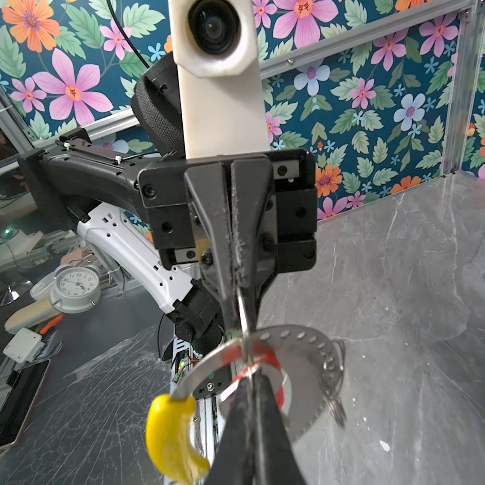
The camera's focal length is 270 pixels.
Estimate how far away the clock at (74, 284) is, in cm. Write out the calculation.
True size ≈ 12.0 cm
Edges: (74, 266), (75, 312)
Size in pixels = √((75 − 74)² + (312 − 266)²) = 46 px
Depth = focal length × true size / size in pixels = 270 × 12.0 / 46 = 70.4 cm
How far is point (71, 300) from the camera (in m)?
0.693
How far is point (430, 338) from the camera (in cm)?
45.4
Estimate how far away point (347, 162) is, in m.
0.776
